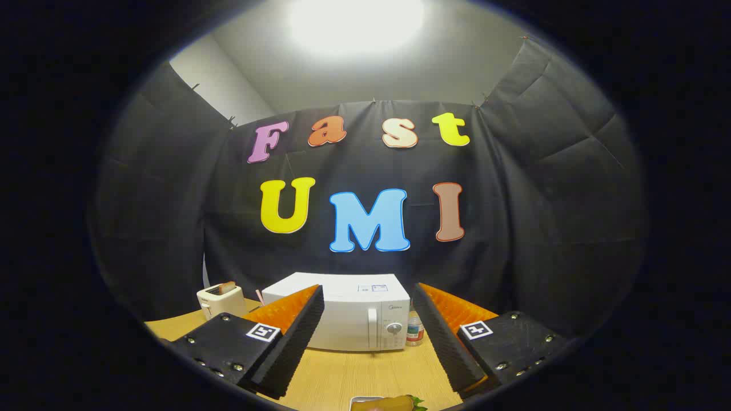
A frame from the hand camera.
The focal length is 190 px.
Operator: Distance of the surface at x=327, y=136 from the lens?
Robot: I'd say 38.0 in.
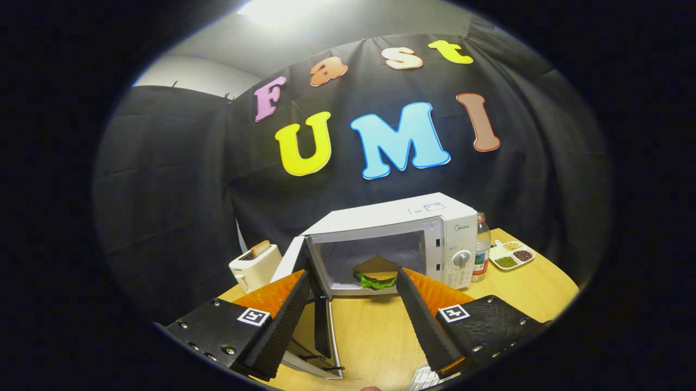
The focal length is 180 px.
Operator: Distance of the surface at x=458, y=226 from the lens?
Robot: I'd say 11.4 in.
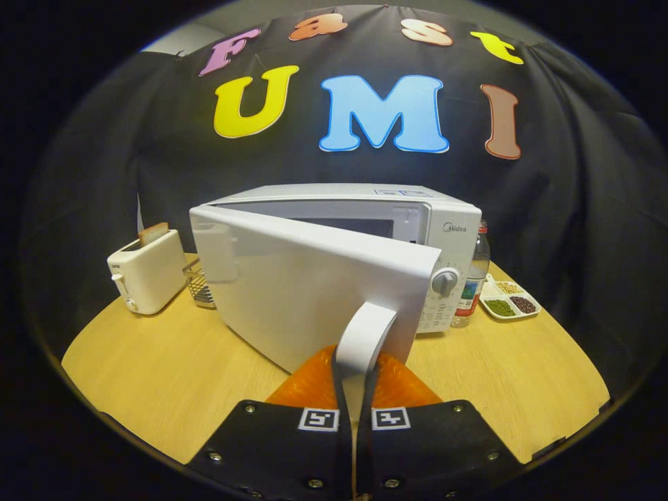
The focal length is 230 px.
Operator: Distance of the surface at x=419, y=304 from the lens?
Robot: I'd say 4.4 in.
